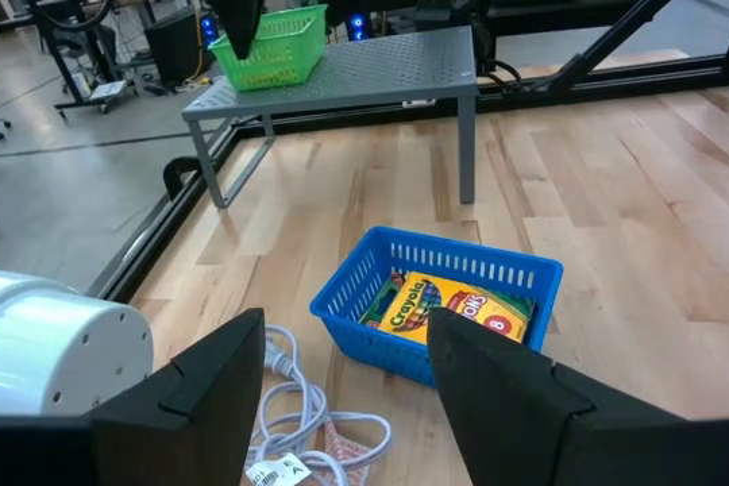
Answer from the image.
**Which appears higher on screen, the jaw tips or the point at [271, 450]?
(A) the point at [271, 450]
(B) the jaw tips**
B

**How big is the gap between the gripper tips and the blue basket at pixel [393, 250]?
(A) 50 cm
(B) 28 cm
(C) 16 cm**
B

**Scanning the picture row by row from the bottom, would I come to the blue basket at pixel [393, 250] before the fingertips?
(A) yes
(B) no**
B

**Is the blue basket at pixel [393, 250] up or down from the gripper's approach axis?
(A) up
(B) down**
B

